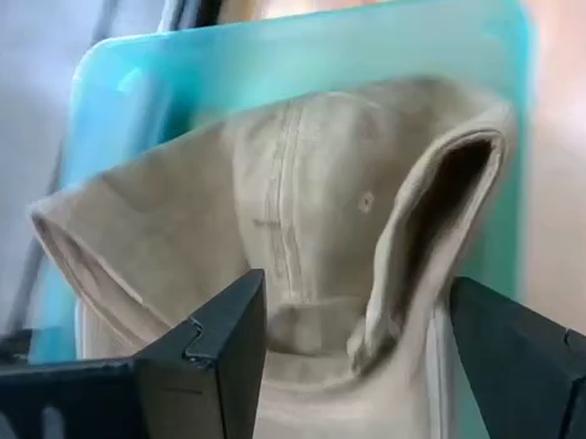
Input: Find the gripper-frame vertical offset from the pointing axis to the tan hat at (316, 224). Report lengths in m.
Output: up 0.010
Input: does the gripper need to shift right to line up with the tan hat at (316, 224)
Return a boolean.
Output: false
Input: Along the line the hand is pointing, how far ahead of the fingertips does the tan hat at (316, 224) lie, in m?
Output: 0.030
